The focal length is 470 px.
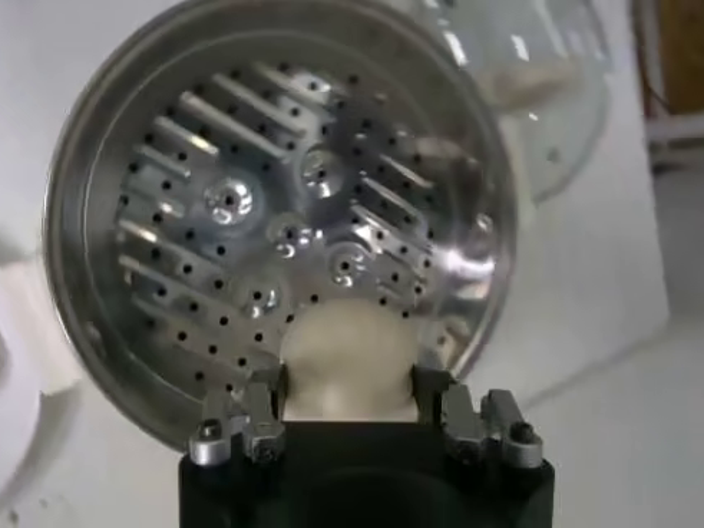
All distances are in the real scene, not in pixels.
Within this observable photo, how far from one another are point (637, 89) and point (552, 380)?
0.38m

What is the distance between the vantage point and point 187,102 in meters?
0.31

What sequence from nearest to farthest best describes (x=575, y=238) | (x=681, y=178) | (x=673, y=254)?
(x=575, y=238) → (x=673, y=254) → (x=681, y=178)

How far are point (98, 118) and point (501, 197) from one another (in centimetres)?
26.5

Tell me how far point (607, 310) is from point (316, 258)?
18.64 inches

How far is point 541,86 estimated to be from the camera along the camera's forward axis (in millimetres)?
494

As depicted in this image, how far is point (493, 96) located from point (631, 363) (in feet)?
1.38

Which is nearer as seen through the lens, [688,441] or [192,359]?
[192,359]

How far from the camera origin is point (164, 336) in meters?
0.32

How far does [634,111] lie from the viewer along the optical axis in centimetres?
60.3

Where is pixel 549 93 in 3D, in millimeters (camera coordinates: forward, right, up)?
(505, 208, 179)

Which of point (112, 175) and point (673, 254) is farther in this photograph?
point (673, 254)

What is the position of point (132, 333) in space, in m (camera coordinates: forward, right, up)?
(0.305, -0.147, -0.046)

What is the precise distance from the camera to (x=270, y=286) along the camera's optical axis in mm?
345

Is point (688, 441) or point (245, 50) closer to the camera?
point (245, 50)

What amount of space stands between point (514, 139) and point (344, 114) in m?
0.28

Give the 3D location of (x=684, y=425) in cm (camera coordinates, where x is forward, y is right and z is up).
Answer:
(53.7, 36.9, -18.0)

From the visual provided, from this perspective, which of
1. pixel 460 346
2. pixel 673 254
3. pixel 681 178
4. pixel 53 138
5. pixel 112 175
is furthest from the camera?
pixel 681 178

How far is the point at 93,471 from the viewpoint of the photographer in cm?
45.7

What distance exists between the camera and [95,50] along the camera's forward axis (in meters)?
0.41

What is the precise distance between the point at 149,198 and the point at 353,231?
146mm

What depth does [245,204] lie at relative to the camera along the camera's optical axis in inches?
13.07

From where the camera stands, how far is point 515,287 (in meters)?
0.59
